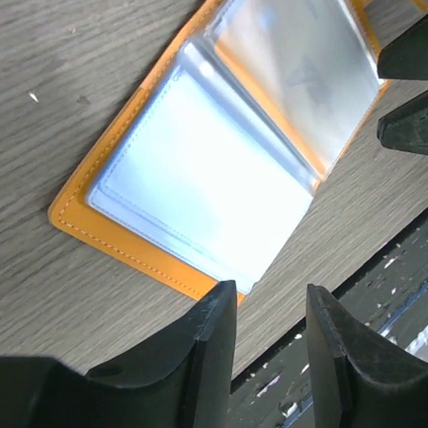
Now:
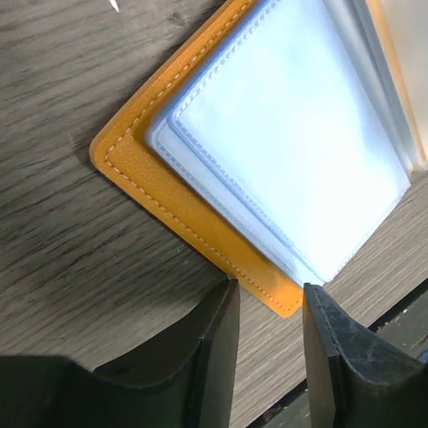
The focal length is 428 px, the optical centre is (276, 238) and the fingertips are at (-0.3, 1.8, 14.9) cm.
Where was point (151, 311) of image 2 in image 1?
[92, 315]
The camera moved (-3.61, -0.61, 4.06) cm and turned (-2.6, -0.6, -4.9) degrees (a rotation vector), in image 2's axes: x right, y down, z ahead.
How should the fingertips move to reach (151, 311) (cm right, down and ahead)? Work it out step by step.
Match in image 1: (92, 315)
Lens distortion: small
Corrected for the turn = (92, 315) rotated by (2.6, 0.6, 4.9) degrees = (93, 279)
Parallax in x = 93 − 151 = -58 px
Pixels from centre = 93 − 276 = -183 px
Depth = (focal length × move right − pixels from centre × move ahead) / parallax = (428 × (-3.61) − (-183) × 4.06) / (-58) = (-1545.08 − (-742.98)) / (-58) = -802.1 / (-58) = 13.8 cm
Right of the camera = (x − centre x) × depth / focal length = (151 − 276) × 13.8 / 428 = -4.0 cm
Down from the camera = (y − centre y) × depth / focal length = (311 − 238) × 13.8 / 428 = 2.4 cm
Offset = (right, down, depth) − fingertips = (-4.0, 2.4, 13.8) − (-0.3, 1.8, 14.9) = (-3.7, 0.6, -1.1) cm
Would closing now pinch that exact spot? maybe
